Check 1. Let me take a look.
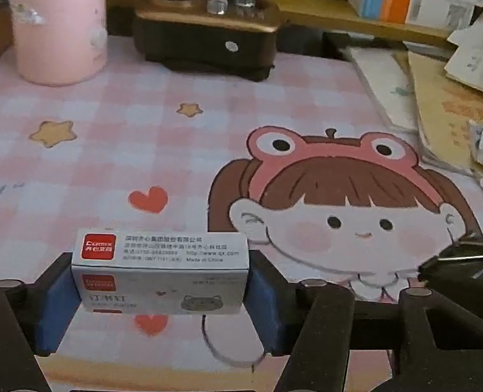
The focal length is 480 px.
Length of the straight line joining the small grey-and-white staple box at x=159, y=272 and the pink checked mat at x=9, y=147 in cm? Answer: Measured in 3D, the distance from the small grey-and-white staple box at x=159, y=272 to the pink checked mat at x=9, y=147 is 23.6 cm.
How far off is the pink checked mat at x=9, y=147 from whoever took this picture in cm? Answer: Seen from the camera, the pink checked mat at x=9, y=147 lies at a depth of 31.1 cm.
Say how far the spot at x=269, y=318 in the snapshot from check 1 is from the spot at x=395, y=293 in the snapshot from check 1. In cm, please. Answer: Measured in 3D, the distance from the spot at x=269, y=318 in the snapshot from check 1 to the spot at x=395, y=293 in the snapshot from check 1 is 17.7 cm.
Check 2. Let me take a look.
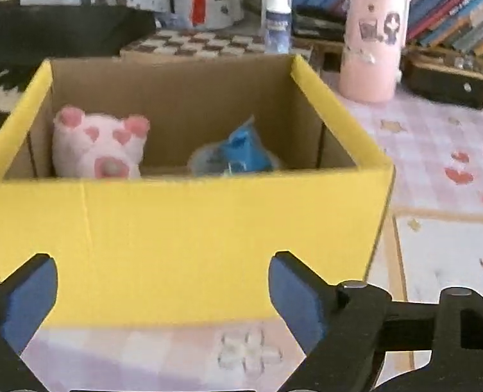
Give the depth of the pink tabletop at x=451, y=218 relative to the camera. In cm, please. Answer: The camera is separated from the pink tabletop at x=451, y=218 by 42.5 cm.
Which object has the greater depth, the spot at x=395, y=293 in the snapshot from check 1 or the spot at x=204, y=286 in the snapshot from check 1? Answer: Of the spot at x=395, y=293 in the snapshot from check 1 and the spot at x=204, y=286 in the snapshot from check 1, the more distant from the viewpoint is the spot at x=395, y=293 in the snapshot from check 1.
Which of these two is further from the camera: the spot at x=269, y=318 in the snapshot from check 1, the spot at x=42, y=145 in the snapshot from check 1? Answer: Between the spot at x=269, y=318 in the snapshot from check 1 and the spot at x=42, y=145 in the snapshot from check 1, the object deeper in the scene is the spot at x=42, y=145 in the snapshot from check 1.
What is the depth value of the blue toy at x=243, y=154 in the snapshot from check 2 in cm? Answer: The blue toy at x=243, y=154 in the snapshot from check 2 lies at roughly 39.7 cm from the camera.
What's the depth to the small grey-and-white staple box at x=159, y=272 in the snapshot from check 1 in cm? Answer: The small grey-and-white staple box at x=159, y=272 in the snapshot from check 1 sits 13.0 cm from the camera.
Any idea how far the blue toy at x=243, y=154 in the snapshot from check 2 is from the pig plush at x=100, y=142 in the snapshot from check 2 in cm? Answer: The segment joining the blue toy at x=243, y=154 in the snapshot from check 2 and the pig plush at x=100, y=142 in the snapshot from check 2 has a length of 11.8 cm.
